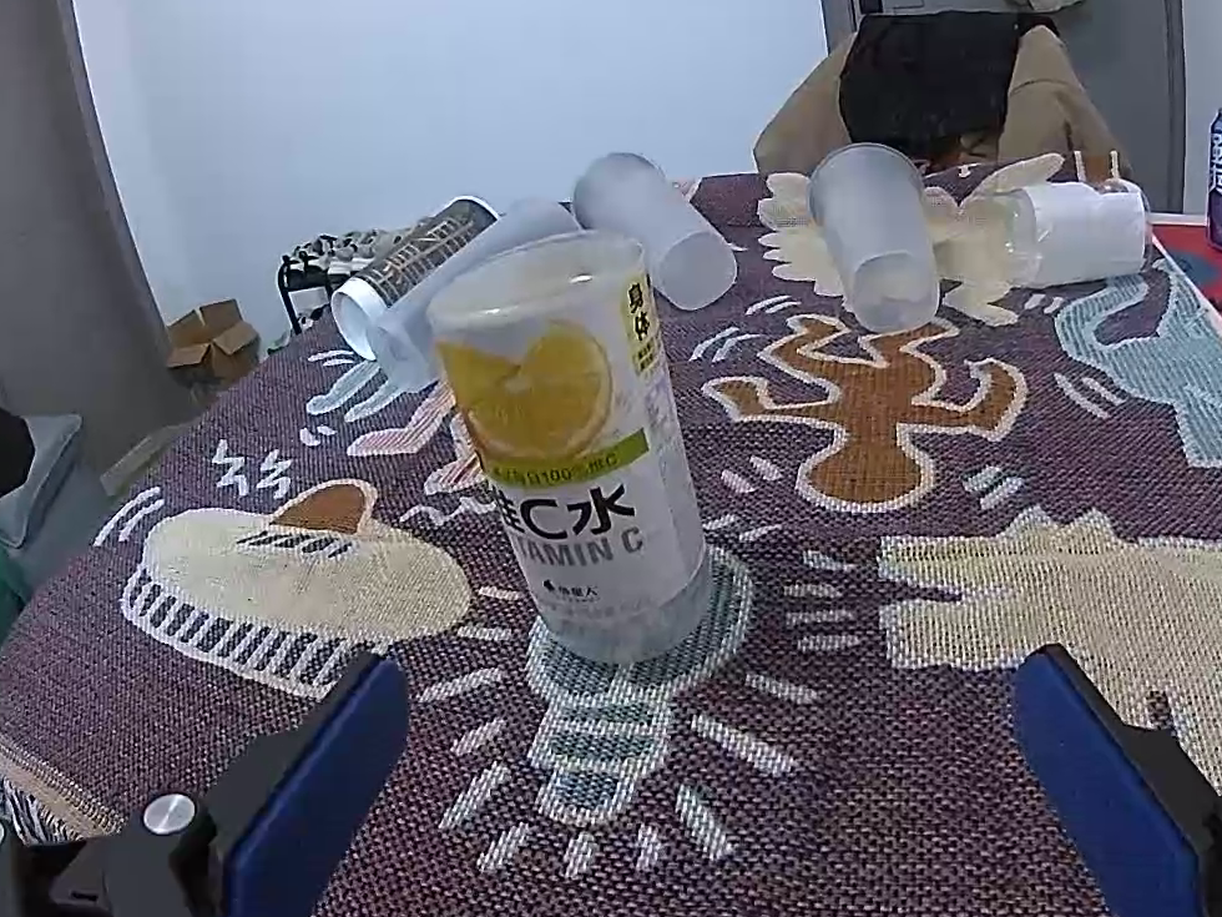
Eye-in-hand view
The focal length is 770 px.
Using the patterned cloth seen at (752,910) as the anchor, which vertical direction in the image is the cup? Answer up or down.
Up
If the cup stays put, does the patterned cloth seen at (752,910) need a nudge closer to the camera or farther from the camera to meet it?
Farther
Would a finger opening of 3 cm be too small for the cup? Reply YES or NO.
YES
